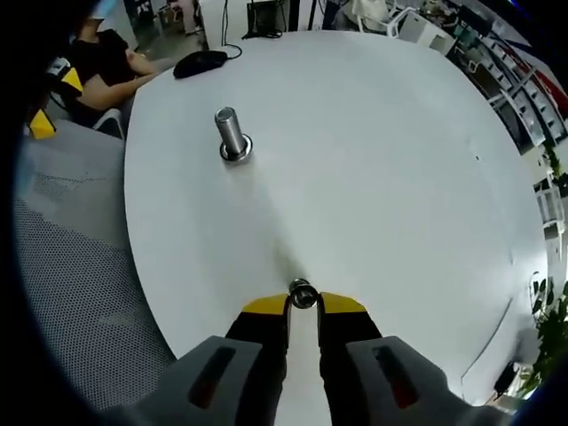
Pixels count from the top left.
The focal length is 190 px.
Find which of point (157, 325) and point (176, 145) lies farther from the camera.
point (176, 145)

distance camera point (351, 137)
approximately 21.6 cm

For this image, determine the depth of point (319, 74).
approximately 25.1 cm

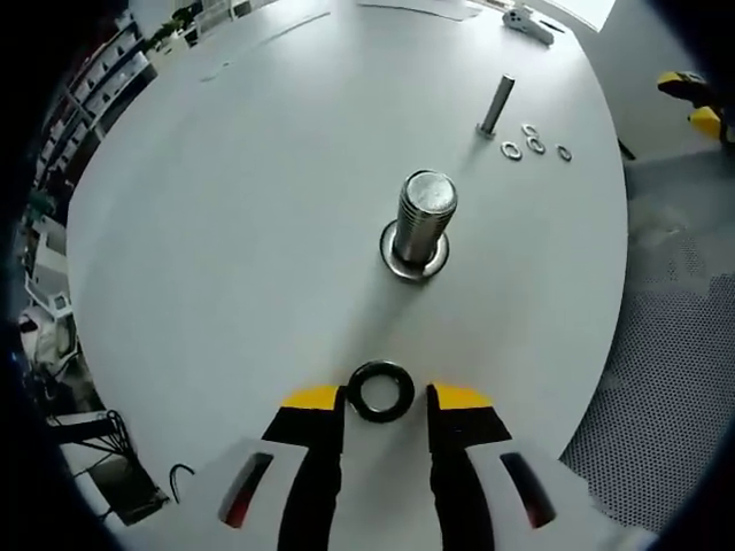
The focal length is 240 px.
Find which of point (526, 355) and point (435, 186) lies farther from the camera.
point (526, 355)

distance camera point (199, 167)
approximately 15.9 cm

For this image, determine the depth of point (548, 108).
approximately 17.9 cm

